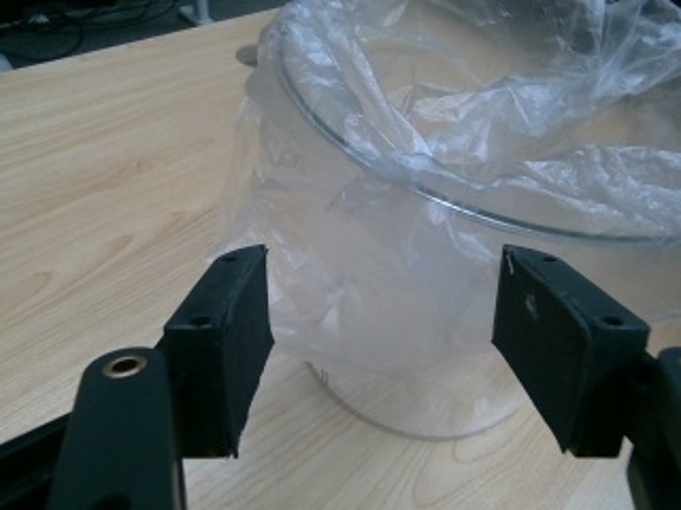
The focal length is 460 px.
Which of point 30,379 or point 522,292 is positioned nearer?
point 522,292

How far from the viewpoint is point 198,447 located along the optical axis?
0.075 meters

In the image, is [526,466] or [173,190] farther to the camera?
[173,190]

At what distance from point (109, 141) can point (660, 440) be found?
0.378m

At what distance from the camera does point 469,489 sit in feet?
0.703

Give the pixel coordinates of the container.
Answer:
(388,319)

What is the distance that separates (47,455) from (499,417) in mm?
223

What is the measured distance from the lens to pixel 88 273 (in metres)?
0.270

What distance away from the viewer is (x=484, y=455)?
0.225 meters

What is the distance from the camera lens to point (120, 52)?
17.14 inches

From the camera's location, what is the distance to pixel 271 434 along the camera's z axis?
22.1cm

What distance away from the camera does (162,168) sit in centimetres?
33.5

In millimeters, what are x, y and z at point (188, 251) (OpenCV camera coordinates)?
(-95, -2, 288)

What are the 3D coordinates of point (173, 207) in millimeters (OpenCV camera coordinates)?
(-113, -32, 312)

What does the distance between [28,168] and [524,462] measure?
0.362 metres

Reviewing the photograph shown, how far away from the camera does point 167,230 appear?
11.71 inches

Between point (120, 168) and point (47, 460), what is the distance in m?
0.308

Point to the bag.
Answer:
(526,117)
